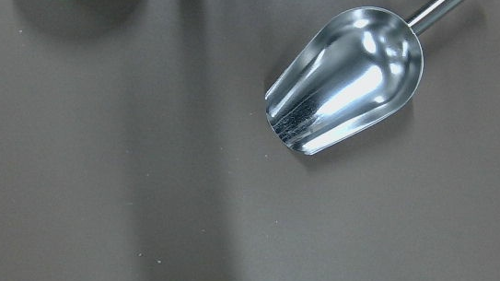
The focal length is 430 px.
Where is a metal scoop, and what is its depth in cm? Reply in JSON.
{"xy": [347, 81], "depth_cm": 37.9}
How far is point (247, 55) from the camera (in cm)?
41.1
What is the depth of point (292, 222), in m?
0.405
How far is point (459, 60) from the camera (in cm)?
40.6
